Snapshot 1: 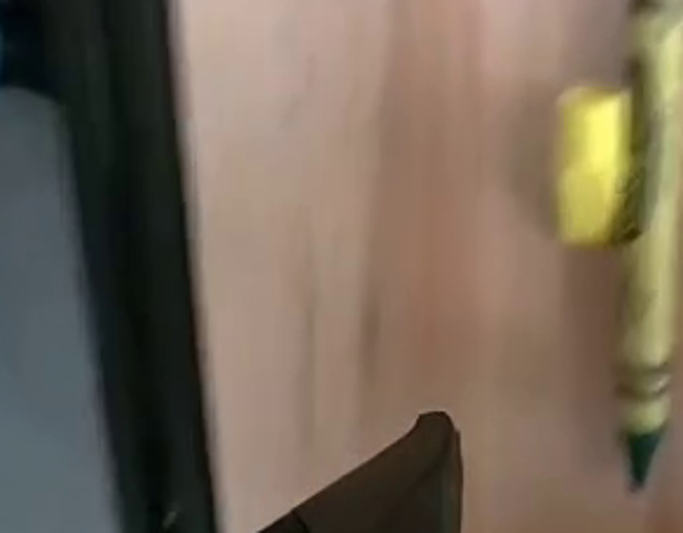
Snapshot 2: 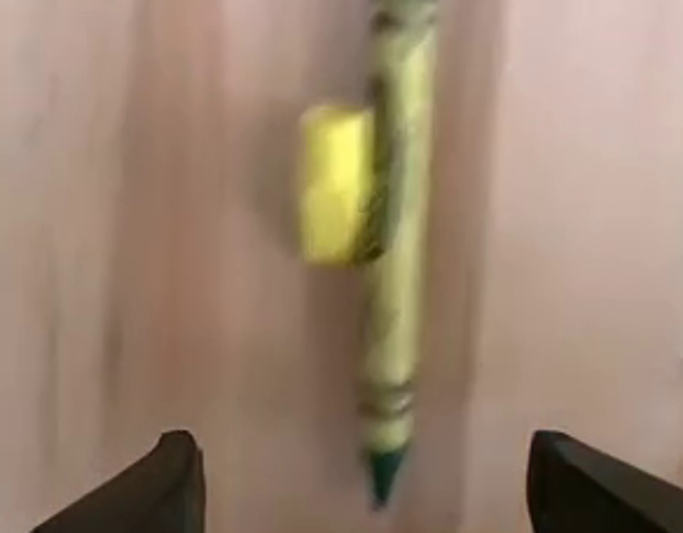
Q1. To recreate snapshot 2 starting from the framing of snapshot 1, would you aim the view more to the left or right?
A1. Right

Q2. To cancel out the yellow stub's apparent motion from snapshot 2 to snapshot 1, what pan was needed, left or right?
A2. Right

